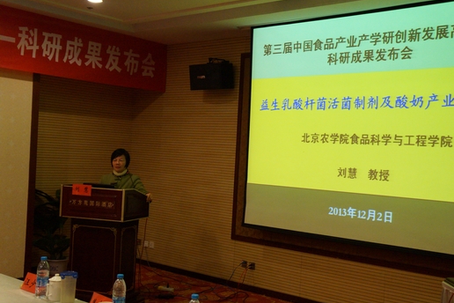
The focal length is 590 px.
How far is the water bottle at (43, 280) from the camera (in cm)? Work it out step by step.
Opposite edges: (44, 256), (41, 298)
Physical span ~ 23.4 cm
Span in pixels = sqrt((44 - 41)**2 + (298 - 256)**2) = 42 px
Distance = focal length * physical span / span in pixels = 590 * 23.4 / 42 = 328.7 cm
